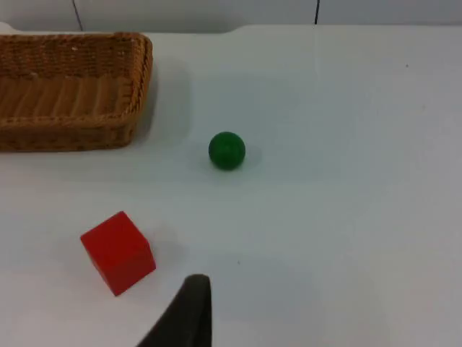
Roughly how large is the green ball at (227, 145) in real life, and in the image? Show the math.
True span ~ 4.5 cm
Edges: (227, 131), (227, 170)
Span in the image = 170 - 131 = 39 px
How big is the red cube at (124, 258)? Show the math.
True span ~ 6.6 cm
Edges: (101, 223), (139, 280)
Span in the image = sqrt((139 - 101)**2 + (280 - 223)**2) = 69 px
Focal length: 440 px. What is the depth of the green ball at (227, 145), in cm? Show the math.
Distance from the camera = focal length * true span / span in the image = 440 * 4.5 / 39 = 50.8 cm
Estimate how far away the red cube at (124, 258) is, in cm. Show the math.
Distance from the camera = focal length * true span / span in the image = 440 * 6.6 / 69 = 42.1 cm
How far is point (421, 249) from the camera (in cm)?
45.5
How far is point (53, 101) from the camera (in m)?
0.589
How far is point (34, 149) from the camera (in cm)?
54.5
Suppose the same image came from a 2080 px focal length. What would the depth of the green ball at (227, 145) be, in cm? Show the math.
Distance from the camera = focal length * true span / span in the image = 2080 * 4.5 / 39 = 240.0 cm
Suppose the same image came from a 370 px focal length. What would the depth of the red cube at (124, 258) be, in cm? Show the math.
Distance from the camera = focal length * true span / span in the image = 370 * 6.6 / 69 = 35.4 cm
